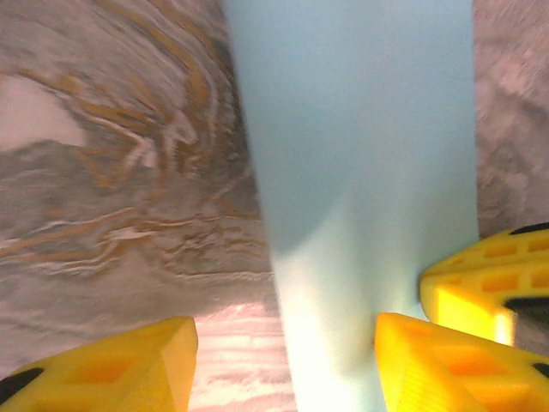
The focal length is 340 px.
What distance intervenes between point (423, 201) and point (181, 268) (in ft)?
0.28

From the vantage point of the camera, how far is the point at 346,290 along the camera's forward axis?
0.385 feet

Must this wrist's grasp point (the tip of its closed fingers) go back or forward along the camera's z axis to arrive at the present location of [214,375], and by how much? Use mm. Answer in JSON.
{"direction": "forward", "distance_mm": 19}

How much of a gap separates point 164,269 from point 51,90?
0.06 metres

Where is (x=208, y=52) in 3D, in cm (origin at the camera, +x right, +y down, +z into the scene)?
(-1.9, -4.2, 9.1)

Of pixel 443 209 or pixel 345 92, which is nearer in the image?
pixel 345 92

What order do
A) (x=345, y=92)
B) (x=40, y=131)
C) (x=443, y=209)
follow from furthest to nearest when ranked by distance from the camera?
(x=443, y=209) → (x=345, y=92) → (x=40, y=131)

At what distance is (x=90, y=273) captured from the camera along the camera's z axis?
0.09 m

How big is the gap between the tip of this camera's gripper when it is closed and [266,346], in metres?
0.03

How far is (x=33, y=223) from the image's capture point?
0.09 meters

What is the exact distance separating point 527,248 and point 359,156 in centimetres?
6.4

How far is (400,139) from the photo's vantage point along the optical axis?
112 millimetres

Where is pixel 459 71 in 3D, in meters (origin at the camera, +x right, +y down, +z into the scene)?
(0.062, -0.047, 0.115)

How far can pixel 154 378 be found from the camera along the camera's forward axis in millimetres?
66

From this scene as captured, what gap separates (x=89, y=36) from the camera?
0.08 m

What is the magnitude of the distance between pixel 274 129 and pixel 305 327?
0.223ft

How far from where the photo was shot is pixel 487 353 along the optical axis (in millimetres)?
67

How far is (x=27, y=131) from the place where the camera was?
0.08 metres

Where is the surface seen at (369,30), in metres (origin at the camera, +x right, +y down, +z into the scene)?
(0.028, -0.054, 0.103)

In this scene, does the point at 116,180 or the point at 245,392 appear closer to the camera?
the point at 116,180

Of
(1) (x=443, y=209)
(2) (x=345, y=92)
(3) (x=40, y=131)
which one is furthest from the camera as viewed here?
(1) (x=443, y=209)

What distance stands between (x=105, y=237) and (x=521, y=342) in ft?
0.38

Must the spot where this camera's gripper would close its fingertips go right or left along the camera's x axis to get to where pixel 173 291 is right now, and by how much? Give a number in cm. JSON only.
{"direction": "left", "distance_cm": 3.3}

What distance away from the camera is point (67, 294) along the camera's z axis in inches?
3.66

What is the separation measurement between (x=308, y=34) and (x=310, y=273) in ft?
0.24

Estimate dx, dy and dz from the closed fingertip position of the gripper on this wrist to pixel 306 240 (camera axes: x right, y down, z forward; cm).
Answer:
(0.8, -2.4, 1.7)
